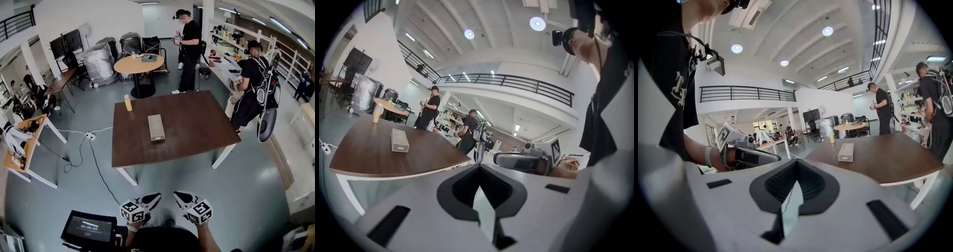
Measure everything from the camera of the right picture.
From the viewpoint of this photo, the box @ (846, 152) is 53 cm away.
As the crow flies, the box @ (846, 152) to pixel (749, 100) is 440 cm.
The estimated depth of pixel (815, 64) from the camera is 483 cm.
The range from the camera to pixel (772, 74) is 434 cm.
